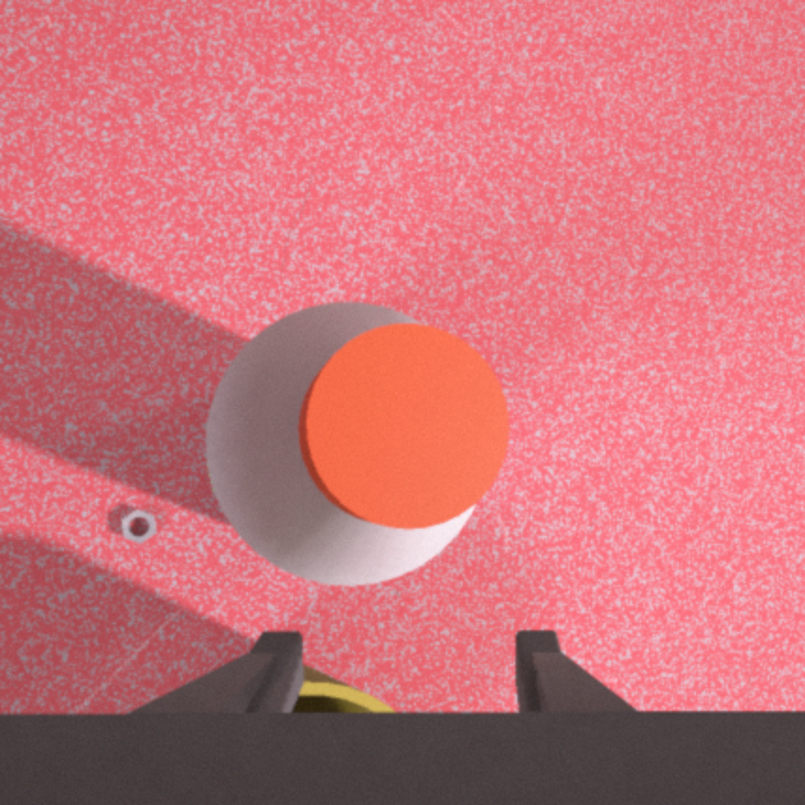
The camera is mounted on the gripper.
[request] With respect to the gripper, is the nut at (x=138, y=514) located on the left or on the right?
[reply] Left
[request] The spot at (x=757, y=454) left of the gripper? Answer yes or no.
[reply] No
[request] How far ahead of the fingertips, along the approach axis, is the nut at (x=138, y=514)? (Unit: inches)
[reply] 5.7 in
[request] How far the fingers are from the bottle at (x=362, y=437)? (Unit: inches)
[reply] 1.4 in
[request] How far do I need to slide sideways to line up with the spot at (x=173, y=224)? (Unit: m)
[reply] 0.090 m to the left
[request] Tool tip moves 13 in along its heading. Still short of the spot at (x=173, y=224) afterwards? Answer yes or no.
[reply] No
